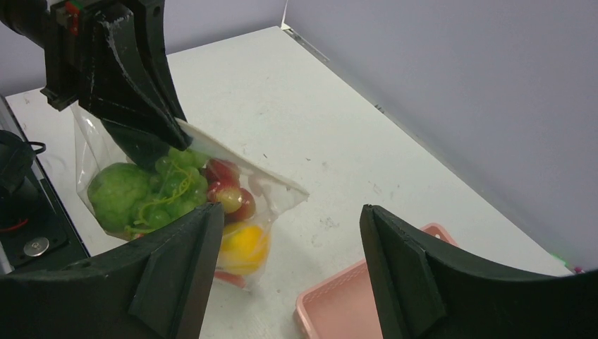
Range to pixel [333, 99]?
The camera is 32 inches from pixel [333, 99].
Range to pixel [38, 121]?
The camera is 23 inches from pixel [38, 121].
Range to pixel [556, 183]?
The camera is 24 inches from pixel [556, 183].
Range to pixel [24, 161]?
The camera is 16 inches from pixel [24, 161].
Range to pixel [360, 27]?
The camera is 31 inches from pixel [360, 27].
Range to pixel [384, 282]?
The camera is 4 inches from pixel [384, 282].
